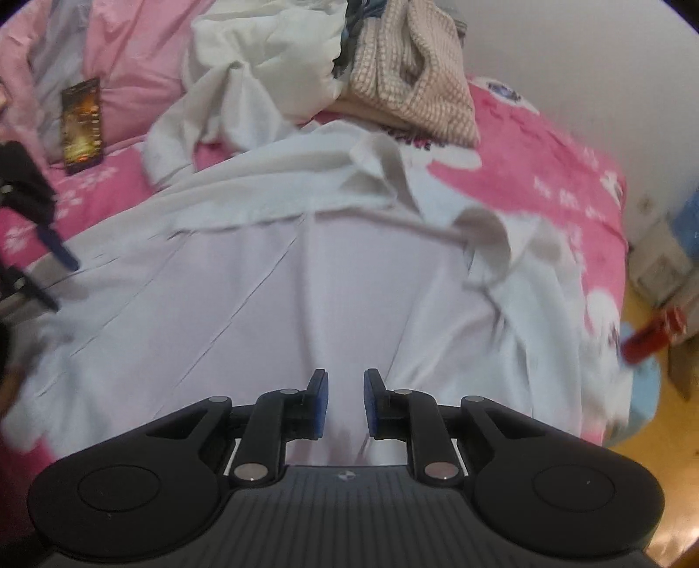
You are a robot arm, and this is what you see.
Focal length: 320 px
Q1. Check which of the spot at 411,47 and the spot at 343,305 is farther from the camera.
A1. the spot at 411,47

Q2. distance camera the spot at 593,142
A2. 1.14 m

Q3. Please tell me whether the spot at 449,101 or the spot at 593,263 is farther from the camera.
A3. the spot at 449,101

Q4. Does the gap between the lens and the spot at 463,378 exceed 0.56 m?
A4. nope

Q5. Is the spot at 426,67 less than 0.22 m from the camera?
A5. nope

Q6. Compute the norm of the vector from the spot at 593,142 to the spot at 411,47.
A6. 1.40 m

